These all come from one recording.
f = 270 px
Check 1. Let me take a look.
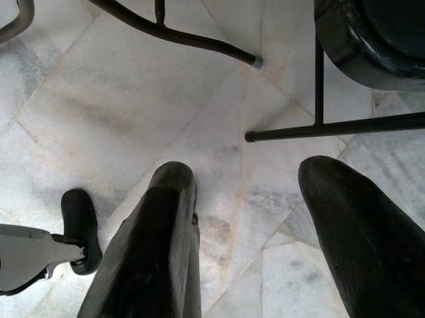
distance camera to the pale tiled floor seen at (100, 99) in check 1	61.3 cm.
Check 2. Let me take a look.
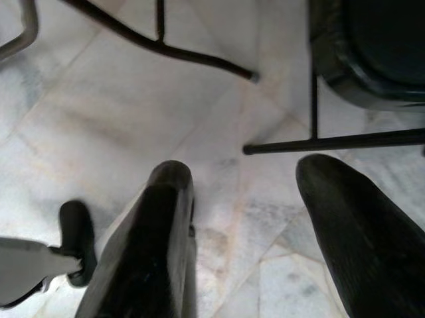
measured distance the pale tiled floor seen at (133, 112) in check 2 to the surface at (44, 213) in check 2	31.4 cm.
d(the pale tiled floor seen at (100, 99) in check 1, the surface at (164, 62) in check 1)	17.2 cm.
